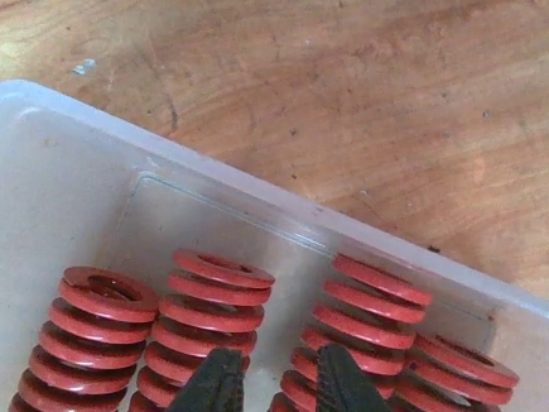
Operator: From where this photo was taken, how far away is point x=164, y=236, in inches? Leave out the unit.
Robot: 6.3
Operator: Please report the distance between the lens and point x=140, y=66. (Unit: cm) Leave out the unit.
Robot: 16.2
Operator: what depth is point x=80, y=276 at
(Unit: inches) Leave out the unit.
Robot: 5.5
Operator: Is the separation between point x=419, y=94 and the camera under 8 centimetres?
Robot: no
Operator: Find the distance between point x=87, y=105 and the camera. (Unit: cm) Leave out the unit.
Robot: 15.7
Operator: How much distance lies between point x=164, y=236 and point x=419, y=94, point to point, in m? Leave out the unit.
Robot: 0.095
